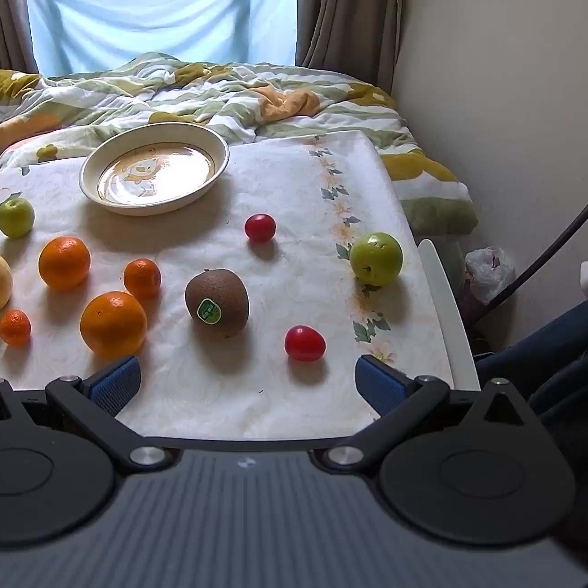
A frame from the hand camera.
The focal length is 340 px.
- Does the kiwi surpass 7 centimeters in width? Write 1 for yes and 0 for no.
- 0
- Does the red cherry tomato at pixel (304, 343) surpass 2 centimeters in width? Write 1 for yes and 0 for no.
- 1
